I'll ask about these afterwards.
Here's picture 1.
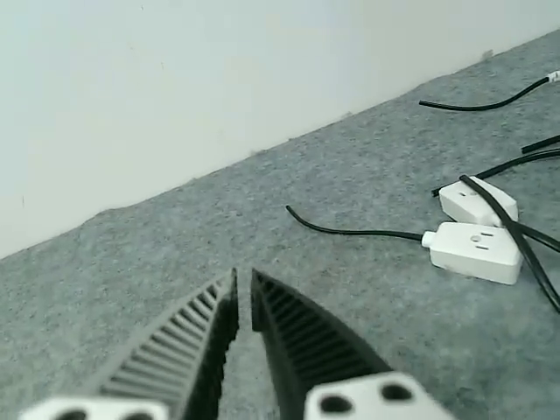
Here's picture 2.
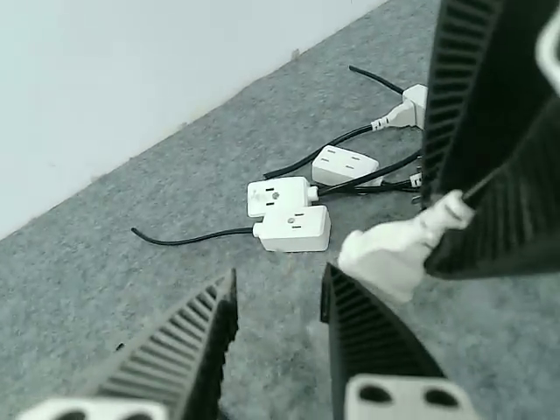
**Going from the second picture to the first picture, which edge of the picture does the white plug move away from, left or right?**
Left

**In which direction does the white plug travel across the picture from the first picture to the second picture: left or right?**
Left

